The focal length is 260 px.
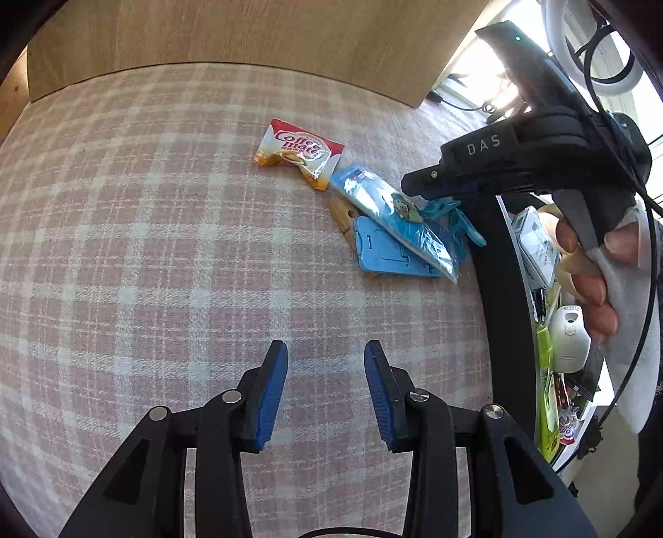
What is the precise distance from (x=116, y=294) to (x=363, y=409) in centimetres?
17.5

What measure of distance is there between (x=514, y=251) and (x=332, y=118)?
20.6 cm

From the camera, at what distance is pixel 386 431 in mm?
72

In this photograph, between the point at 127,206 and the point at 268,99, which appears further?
the point at 268,99

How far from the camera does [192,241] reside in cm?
14.3

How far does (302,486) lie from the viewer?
0.400 ft

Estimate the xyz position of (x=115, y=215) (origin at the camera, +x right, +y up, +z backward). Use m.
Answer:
(-0.147, 0.042, -0.126)

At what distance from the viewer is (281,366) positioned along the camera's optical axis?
107 mm

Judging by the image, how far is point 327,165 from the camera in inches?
7.17

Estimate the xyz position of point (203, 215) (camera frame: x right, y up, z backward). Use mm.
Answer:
(-82, 40, -149)

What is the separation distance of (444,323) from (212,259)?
17.8 cm

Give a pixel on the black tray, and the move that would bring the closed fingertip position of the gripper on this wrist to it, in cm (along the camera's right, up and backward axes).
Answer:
(504,290), offset (15.7, 2.2, -5.8)

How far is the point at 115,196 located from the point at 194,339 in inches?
4.76

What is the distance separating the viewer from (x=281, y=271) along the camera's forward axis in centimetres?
15.8

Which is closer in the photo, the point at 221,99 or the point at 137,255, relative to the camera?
the point at 137,255

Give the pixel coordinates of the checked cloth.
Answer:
(166,248)

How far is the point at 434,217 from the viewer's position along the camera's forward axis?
7.84 inches

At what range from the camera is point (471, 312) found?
20.4cm
